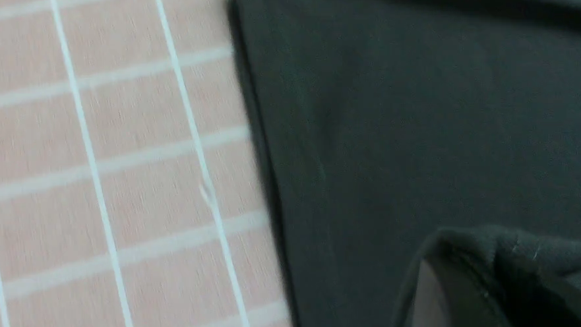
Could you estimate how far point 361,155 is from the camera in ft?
0.924

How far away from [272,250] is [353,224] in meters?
0.039

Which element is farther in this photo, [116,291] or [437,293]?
[116,291]

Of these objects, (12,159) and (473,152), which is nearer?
(12,159)

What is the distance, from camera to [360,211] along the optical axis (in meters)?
0.275

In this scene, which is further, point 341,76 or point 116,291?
point 341,76

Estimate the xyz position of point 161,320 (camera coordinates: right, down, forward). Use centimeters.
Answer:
(-5.4, 6.6, 25.0)

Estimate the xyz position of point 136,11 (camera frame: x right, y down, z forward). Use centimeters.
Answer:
(-7.2, -7.2, 27.5)

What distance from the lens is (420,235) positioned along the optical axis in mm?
277

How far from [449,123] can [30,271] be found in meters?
0.202

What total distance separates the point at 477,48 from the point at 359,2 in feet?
0.209

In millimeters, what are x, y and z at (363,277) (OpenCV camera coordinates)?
(32, 51, 270)

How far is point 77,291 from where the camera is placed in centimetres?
24.5

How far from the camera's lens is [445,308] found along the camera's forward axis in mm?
100

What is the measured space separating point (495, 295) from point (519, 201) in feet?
0.668

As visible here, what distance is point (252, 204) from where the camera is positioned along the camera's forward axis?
0.878 feet

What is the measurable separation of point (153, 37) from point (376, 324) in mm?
164

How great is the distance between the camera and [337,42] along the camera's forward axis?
0.291m

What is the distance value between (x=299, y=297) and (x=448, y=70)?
0.133m

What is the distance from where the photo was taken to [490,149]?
0.296m

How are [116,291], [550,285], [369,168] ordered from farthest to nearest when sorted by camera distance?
[369,168]
[116,291]
[550,285]

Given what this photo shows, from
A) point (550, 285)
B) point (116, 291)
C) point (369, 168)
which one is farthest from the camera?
point (369, 168)

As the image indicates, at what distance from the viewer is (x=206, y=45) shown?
0.912ft
